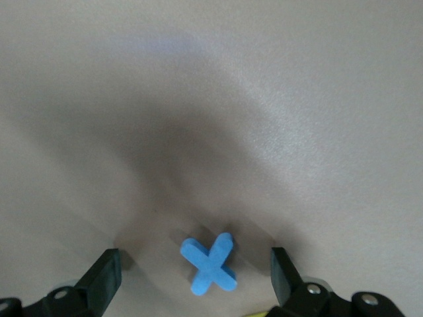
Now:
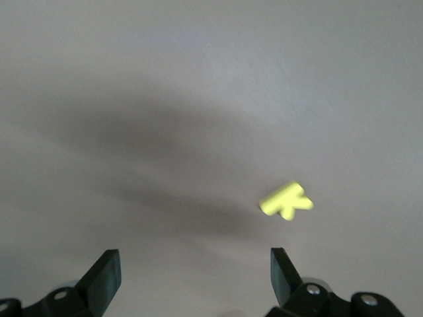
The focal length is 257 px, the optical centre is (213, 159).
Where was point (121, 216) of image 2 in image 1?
[53, 258]
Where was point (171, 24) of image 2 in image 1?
[211, 54]
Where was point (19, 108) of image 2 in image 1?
out of view
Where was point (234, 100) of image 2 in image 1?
[251, 173]
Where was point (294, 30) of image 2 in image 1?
[355, 120]
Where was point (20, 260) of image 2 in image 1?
out of view
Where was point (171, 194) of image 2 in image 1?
[127, 255]
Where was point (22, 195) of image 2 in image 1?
out of view
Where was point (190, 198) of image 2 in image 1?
[149, 269]
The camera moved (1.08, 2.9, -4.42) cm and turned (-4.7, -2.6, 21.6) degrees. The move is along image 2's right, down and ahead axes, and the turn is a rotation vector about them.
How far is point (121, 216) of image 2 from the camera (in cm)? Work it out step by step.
Match in image 1: (53, 258)
Lens distortion: small
With the camera's turn undone = (53, 258) rotated by (4.7, 2.6, -21.6) degrees = (114, 279)
Parallax in y = 279 − 216 = 63 px
Pixels from centre = 279 − 159 = 120 px
Depth = (focal length × move down − pixels from centre × move ahead) ÷ parallax = (257 × 2.9 − 120 × (-4.42)) ÷ 63 = (745.3 − (-530.4)) ÷ 63 = 1275.7 ÷ 63 = 20.2 cm
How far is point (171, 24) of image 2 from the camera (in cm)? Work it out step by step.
Match in image 1: (211, 54)
Lens distortion: small
With the camera's turn undone = (211, 54) rotated by (4.7, 2.6, -21.6) degrees = (179, 36)
Parallax in y = 36 − 24 = 12 px
Pixels from centre = 36 − 159 = -123 px
Depth = (focal length × move down − pixels from centre × move ahead) ÷ parallax = (257 × 2.9 − (-123) × (-4.42)) ÷ 12 = (745.3 − 543.66) ÷ 12 = 201.64 ÷ 12 = 16.8 cm
